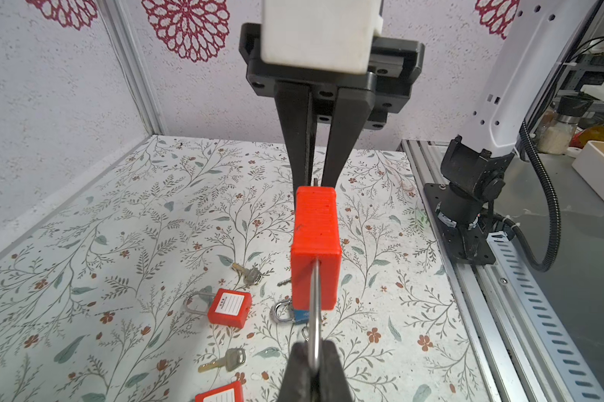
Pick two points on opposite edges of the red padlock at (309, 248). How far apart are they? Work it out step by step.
Physical span ≈ 2.1 cm
Opposite edges: (291, 247), (342, 250)
Apparent span = √((342 − 291)² + (250 − 247)²) = 51 px
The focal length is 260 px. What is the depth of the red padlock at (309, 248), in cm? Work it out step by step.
Distance = focal length × physical span ÷ apparent span = 260 × 2.1 ÷ 51 = 10.7 cm
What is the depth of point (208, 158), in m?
0.637
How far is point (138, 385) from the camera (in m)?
0.285
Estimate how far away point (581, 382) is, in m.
0.292
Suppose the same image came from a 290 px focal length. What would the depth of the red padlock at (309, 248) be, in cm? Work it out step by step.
Distance = focal length × physical span ÷ apparent span = 290 × 2.1 ÷ 51 = 11.9 cm
